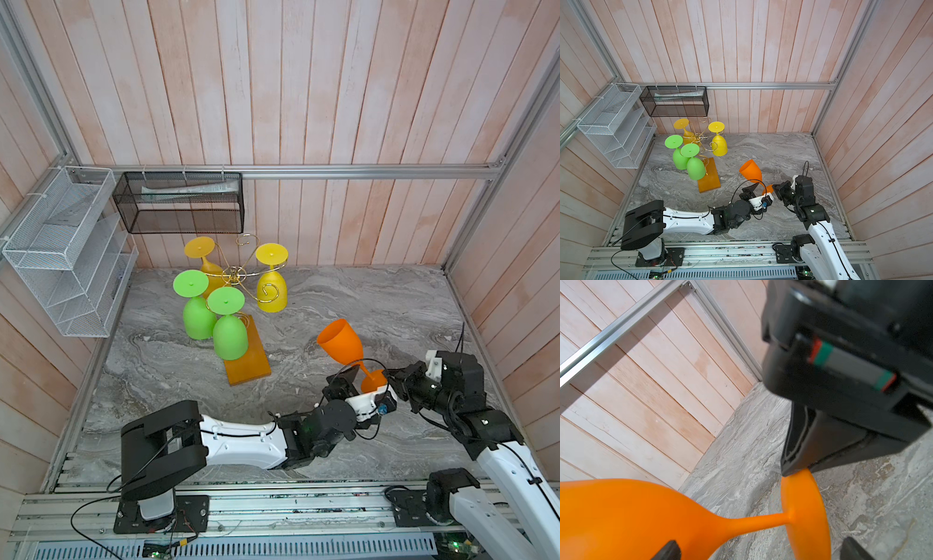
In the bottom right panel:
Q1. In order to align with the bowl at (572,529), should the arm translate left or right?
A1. Left, judging by the image.

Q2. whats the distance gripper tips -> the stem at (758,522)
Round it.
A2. The gap is 1 inch.

